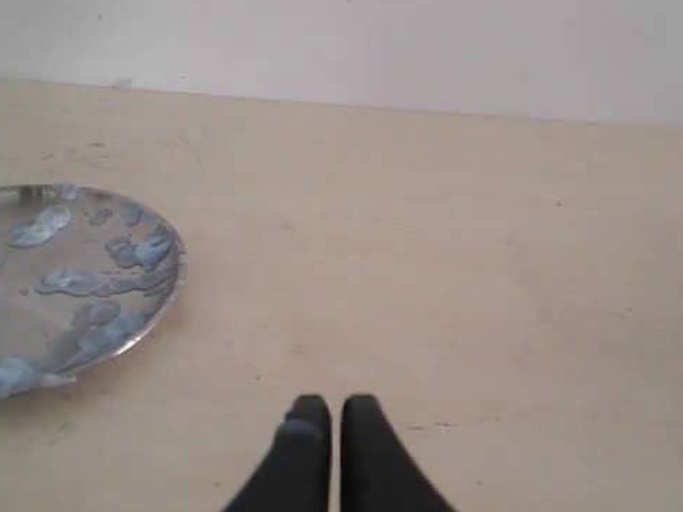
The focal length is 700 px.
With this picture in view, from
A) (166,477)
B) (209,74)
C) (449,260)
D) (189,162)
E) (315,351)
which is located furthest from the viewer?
(209,74)

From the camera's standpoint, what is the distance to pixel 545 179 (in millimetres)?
590

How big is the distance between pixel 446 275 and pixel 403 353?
8.6 centimetres

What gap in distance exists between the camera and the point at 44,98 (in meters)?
0.67

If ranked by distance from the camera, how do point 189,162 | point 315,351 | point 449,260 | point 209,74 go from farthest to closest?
point 209,74 > point 189,162 > point 449,260 > point 315,351

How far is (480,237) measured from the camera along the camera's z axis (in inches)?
20.04

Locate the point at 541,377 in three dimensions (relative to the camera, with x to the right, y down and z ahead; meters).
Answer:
(0.112, 0.068, 0.391)

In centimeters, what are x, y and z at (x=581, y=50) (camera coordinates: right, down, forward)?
(21.9, -18.8, 64.3)

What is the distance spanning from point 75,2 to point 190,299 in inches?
14.22

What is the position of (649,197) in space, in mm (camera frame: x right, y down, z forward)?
(251, -47, 572)

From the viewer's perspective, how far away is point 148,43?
2.167ft

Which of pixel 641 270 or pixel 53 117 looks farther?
pixel 53 117

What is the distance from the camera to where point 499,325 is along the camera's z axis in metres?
0.43

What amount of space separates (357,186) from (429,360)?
207 mm

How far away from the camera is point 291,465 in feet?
0.30

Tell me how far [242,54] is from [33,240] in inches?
11.28

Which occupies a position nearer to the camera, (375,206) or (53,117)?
(375,206)

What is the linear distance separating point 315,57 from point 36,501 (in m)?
0.47

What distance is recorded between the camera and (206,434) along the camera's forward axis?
0.34 metres

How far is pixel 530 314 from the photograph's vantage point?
0.44 m

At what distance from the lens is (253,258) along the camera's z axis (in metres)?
0.47

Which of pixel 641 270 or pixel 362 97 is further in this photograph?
pixel 362 97

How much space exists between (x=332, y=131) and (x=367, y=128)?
0.03 metres
